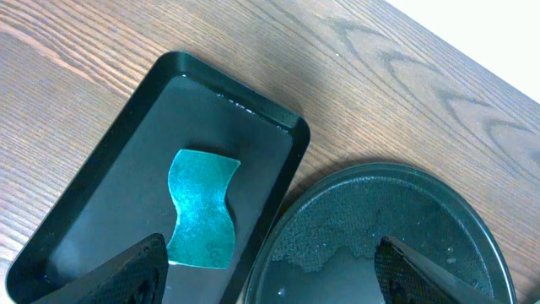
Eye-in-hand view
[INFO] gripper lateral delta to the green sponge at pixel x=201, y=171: left by 7.3cm
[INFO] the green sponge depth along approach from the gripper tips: 17.6cm
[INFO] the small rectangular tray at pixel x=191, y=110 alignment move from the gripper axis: left by 9.5cm; down by 2.6cm
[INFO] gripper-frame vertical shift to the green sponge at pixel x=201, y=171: down by 7.1cm
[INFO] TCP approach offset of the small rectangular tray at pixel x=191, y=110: 24.4cm
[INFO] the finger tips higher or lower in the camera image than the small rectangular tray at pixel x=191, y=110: lower
